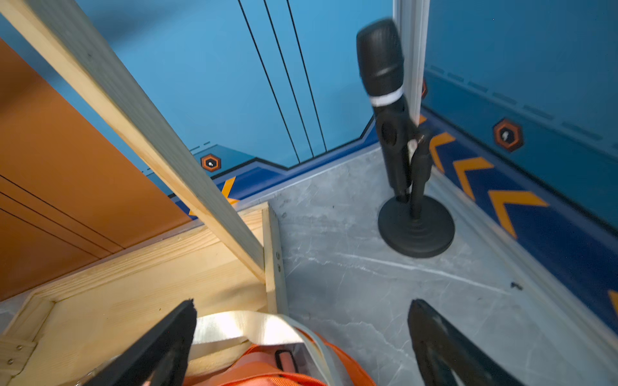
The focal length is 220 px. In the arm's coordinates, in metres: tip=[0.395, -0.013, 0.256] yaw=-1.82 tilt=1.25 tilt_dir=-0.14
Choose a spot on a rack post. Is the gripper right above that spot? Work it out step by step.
Rack post: pixel (134, 116)
Going straight down, the gripper lands at: (363, 376)
Offset right in the image: about -0.124 m
Offset up in the image: about 0.127 m
Image right, in the arm's axes = (cos(yaw), sin(yaw)) = (cos(-1.82), sin(-1.82)) = (-0.247, -0.969)
Image up, in the arm's axes = (-sin(yaw), cos(yaw)) = (0.969, -0.247)
Move = offset right * image right + offset up * image up = -0.124 * (-0.247, -0.969) + 0.127 * (0.969, -0.247) = (0.154, 0.089) m
Target = tip + move = (0.395, -0.013) + (0.154, 0.089) = (0.549, 0.076) m
Length of the move = sqrt(0.154^2 + 0.089^2) = 0.178 m
Lined up (within 0.02 m)? 0.178 >= 0.02, so no
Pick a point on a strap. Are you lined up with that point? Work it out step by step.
Strap: pixel (240, 325)
Going straight down, the gripper lands at: (363, 376)
Offset right in the image: about -0.142 m
Offset up in the image: about 0.045 m
Image right, in the arm's axes = (cos(yaw), sin(yaw)) = (cos(-1.82), sin(-1.82)) = (-0.247, -0.969)
Image up, in the arm's axes = (-sin(yaw), cos(yaw)) = (0.969, -0.247)
Move = offset right * image right + offset up * image up = -0.142 * (-0.247, -0.969) + 0.045 * (0.969, -0.247) = (0.079, 0.126) m
Target = tip + move = (0.395, -0.013) + (0.079, 0.126) = (0.474, 0.113) m
Length of the move = sqrt(0.079^2 + 0.126^2) = 0.149 m
Lined up (within 0.02 m)? 0.149 >= 0.02, so no
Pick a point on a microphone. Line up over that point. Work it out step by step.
Microphone: pixel (398, 134)
Going straight down, the gripper lands at: (363, 376)
Offset right in the image: about 0.094 m
Offset up in the image: about 0.194 m
Image right, in the arm's axes = (cos(yaw), sin(yaw)) = (cos(-1.82), sin(-1.82)) = (-0.247, -0.969)
Image up, in the arm's axes = (-sin(yaw), cos(yaw)) = (0.969, -0.247)
Move = offset right * image right + offset up * image up = 0.094 * (-0.247, -0.969) + 0.194 * (0.969, -0.247) = (0.165, -0.139) m
Target = tip + move = (0.395, -0.013) + (0.165, -0.139) = (0.560, -0.152) m
Length of the move = sqrt(0.165^2 + (-0.139)^2) = 0.216 m
Already lined up (within 0.02 m)? 0.216 >= 0.02, so no
